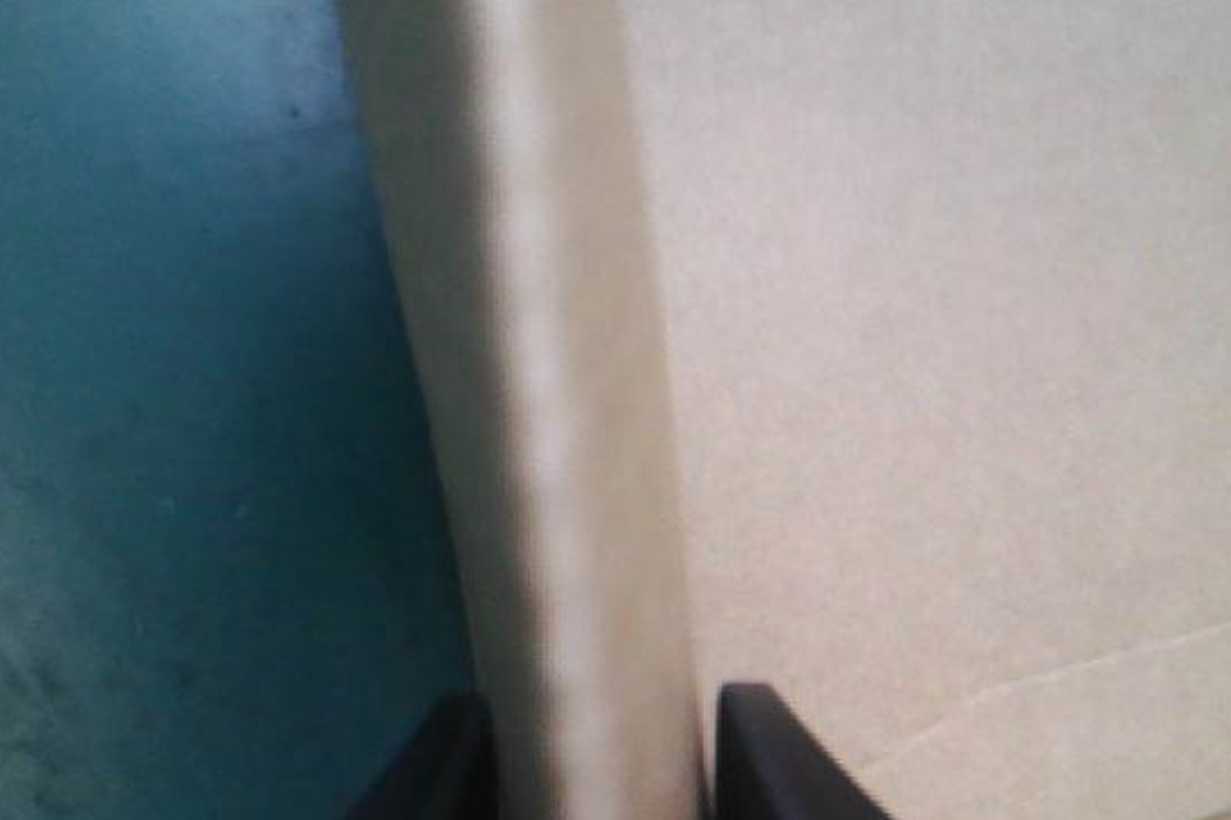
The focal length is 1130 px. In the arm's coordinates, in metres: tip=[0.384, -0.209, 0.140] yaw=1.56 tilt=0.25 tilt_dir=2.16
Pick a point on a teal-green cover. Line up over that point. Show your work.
Teal-green cover: at (106, 441)
Spot straight below the gripper: (611, 772)
Gap right in the image: about -0.059 m
Gap up in the image: about 0.028 m
Image right, in the arm's axes = (cos(yaw), sin(yaw)) = (cos(1.56), sin(1.56)) = (0.011, 1.000)
Image up, in the arm's axes = (-sin(yaw), cos(yaw)) = (-1.000, 0.011)
Move = gap right * image right + gap up * image up = -0.059 * (0.011, 1.000) + 0.028 * (-1.000, 0.011) = (-0.029, -0.059) m
Goal = tip + move = (0.384, -0.209) + (-0.029, -0.059) = (0.355, -0.268) m
Length of the move = sqrt((-0.029)^2 + (-0.059)^2) = 0.066 m
Lined up already (within 0.02 m)? 0.066 >= 0.02, so no
